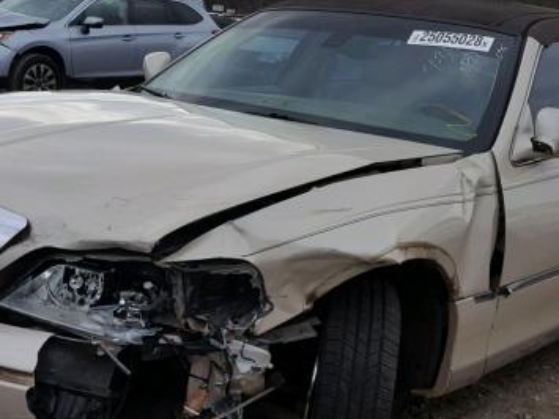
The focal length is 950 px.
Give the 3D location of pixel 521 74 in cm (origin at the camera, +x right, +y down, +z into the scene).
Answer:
(97, -54, 382)

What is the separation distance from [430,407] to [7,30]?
9.32 m

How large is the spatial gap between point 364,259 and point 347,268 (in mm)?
61

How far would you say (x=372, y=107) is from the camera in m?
3.80

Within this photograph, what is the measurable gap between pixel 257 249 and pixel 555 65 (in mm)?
2069

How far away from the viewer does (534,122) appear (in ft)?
12.3

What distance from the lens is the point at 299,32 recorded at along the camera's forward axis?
4.35 m

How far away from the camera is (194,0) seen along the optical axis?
13.9m

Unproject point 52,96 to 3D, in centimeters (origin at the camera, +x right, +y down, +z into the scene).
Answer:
(-99, -49, 411)

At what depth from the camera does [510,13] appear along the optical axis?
4.20m

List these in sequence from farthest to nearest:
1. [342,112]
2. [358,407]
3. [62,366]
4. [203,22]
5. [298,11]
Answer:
[203,22] > [298,11] > [342,112] > [358,407] > [62,366]

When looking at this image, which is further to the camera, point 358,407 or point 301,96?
point 301,96

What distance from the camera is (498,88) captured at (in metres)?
3.76

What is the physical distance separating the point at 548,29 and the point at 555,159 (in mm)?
673

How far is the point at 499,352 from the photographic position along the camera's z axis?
361 cm

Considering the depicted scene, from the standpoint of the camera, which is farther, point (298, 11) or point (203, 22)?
point (203, 22)

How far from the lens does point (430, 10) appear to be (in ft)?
13.9

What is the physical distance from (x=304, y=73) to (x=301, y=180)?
132 cm

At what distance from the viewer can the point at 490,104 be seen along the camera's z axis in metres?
3.70

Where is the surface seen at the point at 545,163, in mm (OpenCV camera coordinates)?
(1041, -182, 3750)

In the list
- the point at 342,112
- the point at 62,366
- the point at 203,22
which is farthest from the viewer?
the point at 203,22

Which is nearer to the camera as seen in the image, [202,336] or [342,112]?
[202,336]

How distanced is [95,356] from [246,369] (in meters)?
0.42
